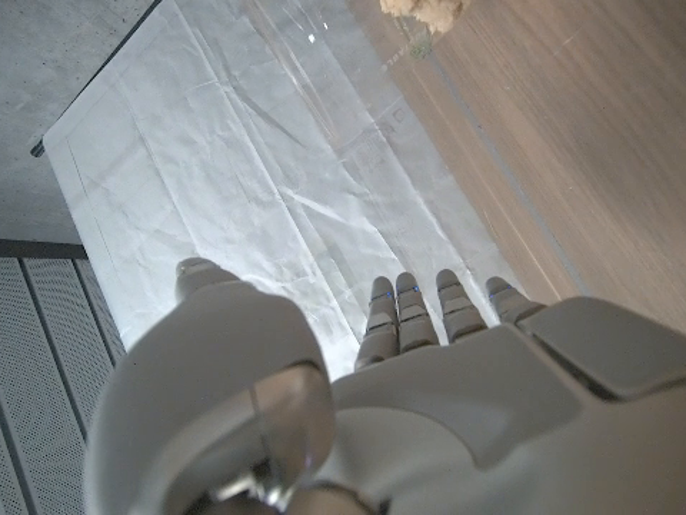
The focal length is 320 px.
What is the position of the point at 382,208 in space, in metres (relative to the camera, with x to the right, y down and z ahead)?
(0.080, -0.090, 0.633)

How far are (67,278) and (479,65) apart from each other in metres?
1.834

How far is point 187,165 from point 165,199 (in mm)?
98

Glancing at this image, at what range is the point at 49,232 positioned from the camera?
1.478 m

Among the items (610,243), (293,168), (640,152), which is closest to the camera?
(640,152)

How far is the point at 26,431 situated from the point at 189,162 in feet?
3.507

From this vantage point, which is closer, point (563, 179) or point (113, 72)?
point (563, 179)

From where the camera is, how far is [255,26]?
0.762 m

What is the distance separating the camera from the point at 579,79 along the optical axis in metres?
0.161

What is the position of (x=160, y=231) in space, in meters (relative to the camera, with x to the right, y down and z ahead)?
(-0.443, -0.058, 0.806)

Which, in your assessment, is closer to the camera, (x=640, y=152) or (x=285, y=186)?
(x=640, y=152)

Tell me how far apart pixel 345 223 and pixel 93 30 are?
0.915 metres

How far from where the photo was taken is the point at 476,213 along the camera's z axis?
58.1 cm

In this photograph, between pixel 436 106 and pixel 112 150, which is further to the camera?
pixel 112 150

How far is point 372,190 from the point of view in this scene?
2.109 feet

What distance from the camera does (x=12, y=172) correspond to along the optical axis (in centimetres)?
116.7

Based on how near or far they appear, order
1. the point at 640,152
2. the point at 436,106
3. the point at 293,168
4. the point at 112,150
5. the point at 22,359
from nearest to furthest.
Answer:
the point at 640,152 → the point at 436,106 → the point at 293,168 → the point at 112,150 → the point at 22,359

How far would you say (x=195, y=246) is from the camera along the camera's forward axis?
2.527 feet

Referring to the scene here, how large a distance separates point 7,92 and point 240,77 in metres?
0.740

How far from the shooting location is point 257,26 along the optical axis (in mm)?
759

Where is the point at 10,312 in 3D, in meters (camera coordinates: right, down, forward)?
(-1.242, 0.192, 1.262)

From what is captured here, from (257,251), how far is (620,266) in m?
0.630

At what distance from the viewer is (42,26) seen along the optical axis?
0.884 meters
